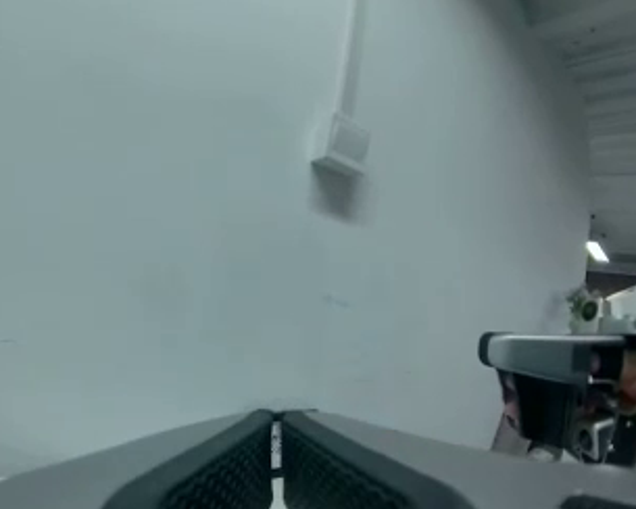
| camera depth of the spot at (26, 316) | 0.295 m |
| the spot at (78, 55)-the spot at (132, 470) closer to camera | the spot at (132, 470) |
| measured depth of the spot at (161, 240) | 0.398 m |
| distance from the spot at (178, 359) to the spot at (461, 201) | 0.749 m |
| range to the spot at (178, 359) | 0.415 m |
